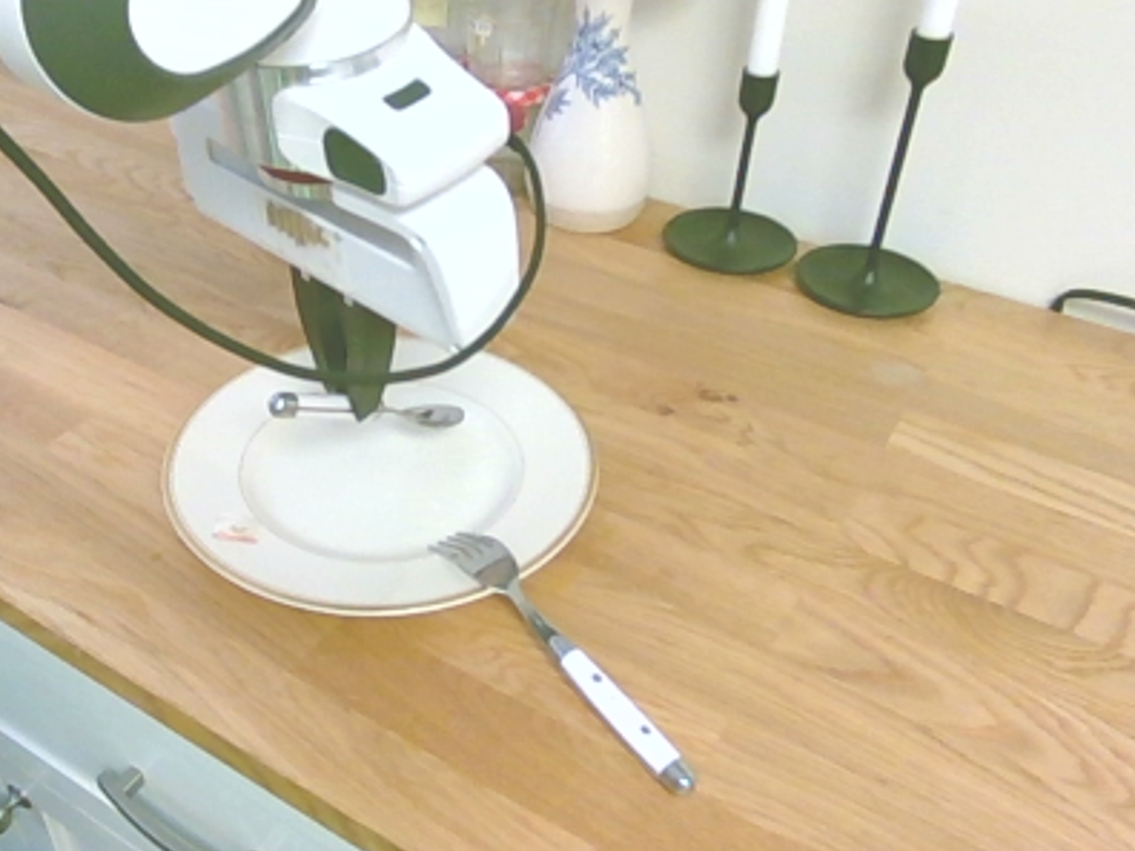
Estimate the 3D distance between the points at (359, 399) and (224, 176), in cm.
13.1
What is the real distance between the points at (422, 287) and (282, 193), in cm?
9.0
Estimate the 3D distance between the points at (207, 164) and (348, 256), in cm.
10.0
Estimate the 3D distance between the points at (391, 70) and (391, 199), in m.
0.055
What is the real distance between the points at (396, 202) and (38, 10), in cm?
14.9
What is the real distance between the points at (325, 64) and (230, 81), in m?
0.068
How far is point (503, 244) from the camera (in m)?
0.469
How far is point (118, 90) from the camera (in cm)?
35.6
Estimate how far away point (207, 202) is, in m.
0.572
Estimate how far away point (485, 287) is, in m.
0.472
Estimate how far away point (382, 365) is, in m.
0.586
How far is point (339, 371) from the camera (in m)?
0.595
